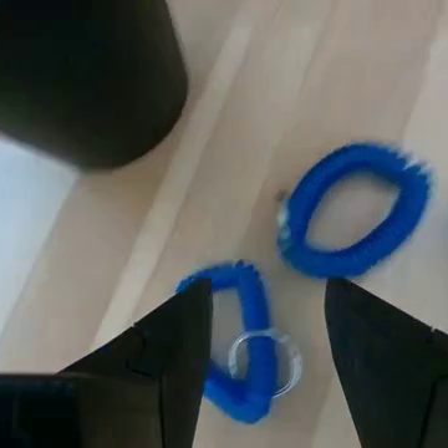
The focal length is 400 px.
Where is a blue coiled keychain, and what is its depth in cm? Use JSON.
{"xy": [371, 157], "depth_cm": 15.0}
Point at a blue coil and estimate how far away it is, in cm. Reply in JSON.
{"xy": [240, 397], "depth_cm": 13.7}
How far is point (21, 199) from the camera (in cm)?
20.3
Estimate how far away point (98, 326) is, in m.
0.167
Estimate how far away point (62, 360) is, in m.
0.166
